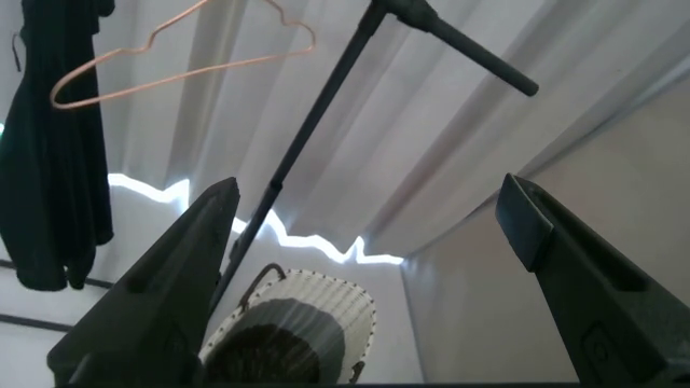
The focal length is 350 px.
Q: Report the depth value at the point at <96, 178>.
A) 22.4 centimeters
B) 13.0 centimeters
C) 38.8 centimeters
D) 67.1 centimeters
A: D) 67.1 centimeters
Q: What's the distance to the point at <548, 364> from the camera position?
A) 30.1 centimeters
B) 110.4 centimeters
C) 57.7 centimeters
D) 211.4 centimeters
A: B) 110.4 centimeters
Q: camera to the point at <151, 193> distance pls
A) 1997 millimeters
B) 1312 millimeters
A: B) 1312 millimeters
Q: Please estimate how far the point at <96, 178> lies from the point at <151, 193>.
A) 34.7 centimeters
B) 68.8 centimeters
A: B) 68.8 centimeters
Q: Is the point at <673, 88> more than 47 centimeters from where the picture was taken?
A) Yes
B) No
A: A) Yes
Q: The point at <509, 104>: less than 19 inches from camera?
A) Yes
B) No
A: B) No
